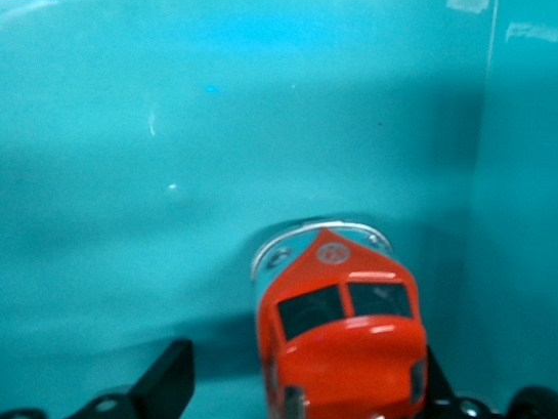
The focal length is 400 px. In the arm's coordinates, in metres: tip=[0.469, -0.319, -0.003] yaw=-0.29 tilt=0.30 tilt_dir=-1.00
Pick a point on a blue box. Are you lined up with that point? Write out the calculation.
Blue box: at (255, 114)
Going straight down, the gripper lands at: (303, 351)
Offset right in the image ≈ -0.014 m
Offset up in the image ≈ 0.097 m
Image right, in the arm's axes = (cos(yaw), sin(yaw)) = (cos(-0.29), sin(-0.29)) = (0.958, -0.286)
Image up, in the arm's axes = (-sin(yaw), cos(yaw)) = (0.286, 0.958)
Move = offset right × image right + offset up × image up = -0.014 × (0.958, -0.286) + 0.097 × (0.286, 0.958) = (0.014, 0.097) m
Target = tip + move = (0.469, -0.319) + (0.014, 0.097) = (0.483, -0.222) m
Length of the move = √(0.014² + 0.097²) = 0.098 m
Lined up (within 0.02 m)? 0.098 ≥ 0.02, so no
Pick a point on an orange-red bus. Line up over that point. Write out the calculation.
Orange-red bus: at (343, 341)
Going straight down, the gripper lands at: (303, 351)
Offset right in the image ≈ 0.001 m
Offset up in the image ≈ 0.045 m
Image right, in the arm's axes = (cos(yaw), sin(yaw)) = (cos(-0.29), sin(-0.29)) = (0.958, -0.286)
Image up, in the arm's axes = (-sin(yaw), cos(yaw)) = (0.286, 0.958)
Move = offset right × image right + offset up × image up = 0.001 × (0.958, -0.286) + 0.045 × (0.286, 0.958) = (0.014, 0.043) m
Target = tip + move = (0.469, -0.319) + (0.014, 0.043) = (0.483, -0.276) m
Length of the move = √(0.014² + 0.043²) = 0.045 m
Lined up to begin with (within 0.02 m)? 0.045 ≥ 0.02, so no
